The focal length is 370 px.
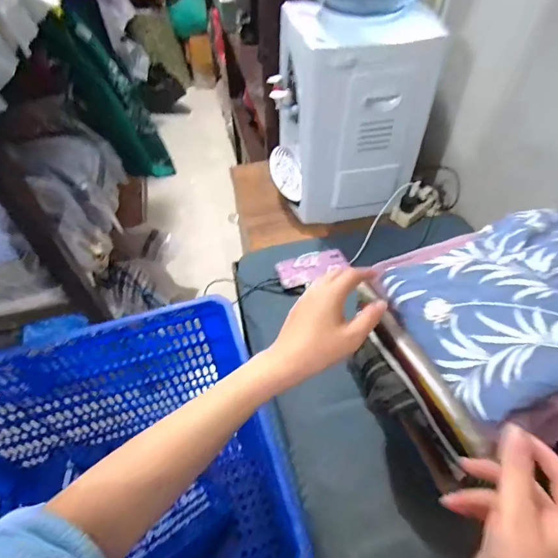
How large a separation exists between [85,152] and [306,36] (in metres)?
0.783

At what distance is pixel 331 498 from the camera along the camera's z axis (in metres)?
0.553

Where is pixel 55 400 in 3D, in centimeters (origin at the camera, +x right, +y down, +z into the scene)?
(-42.6, 23.2, 70.5)

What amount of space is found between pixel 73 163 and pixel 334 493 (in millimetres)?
1089

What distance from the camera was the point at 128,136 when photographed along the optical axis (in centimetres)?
121.5

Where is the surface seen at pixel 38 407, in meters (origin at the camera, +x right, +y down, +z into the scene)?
(-0.452, 0.241, 0.697)

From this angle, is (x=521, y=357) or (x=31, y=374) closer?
(x=521, y=357)

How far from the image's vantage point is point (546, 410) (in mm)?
365

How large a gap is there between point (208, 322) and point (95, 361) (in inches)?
8.27

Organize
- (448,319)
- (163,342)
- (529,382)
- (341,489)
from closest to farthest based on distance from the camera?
1. (529,382)
2. (448,319)
3. (341,489)
4. (163,342)

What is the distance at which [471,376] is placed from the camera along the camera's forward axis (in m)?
0.368

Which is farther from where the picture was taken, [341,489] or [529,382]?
[341,489]

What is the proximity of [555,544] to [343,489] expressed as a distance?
34.2 cm

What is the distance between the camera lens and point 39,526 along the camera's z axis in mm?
257

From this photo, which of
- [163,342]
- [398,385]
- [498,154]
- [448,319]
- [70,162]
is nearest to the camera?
[448,319]

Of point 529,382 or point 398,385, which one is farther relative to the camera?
point 398,385

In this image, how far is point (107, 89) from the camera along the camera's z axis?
1174mm

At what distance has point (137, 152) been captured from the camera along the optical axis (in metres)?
1.243

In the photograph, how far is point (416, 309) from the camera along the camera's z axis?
1.406ft

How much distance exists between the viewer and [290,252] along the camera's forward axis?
0.898 m

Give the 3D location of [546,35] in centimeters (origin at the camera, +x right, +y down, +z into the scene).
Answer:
(46.5, -42.4, 66.0)

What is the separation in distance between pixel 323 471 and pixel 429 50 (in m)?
0.798

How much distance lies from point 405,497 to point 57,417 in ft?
2.152
